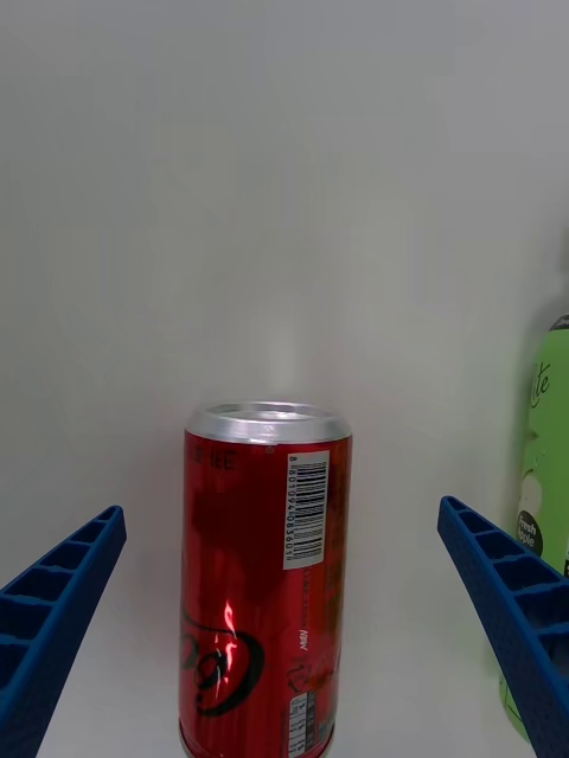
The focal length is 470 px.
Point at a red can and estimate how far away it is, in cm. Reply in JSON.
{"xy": [267, 592], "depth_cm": 12.6}
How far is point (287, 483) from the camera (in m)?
0.123
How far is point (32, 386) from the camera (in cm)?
15.4
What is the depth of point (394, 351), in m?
0.188
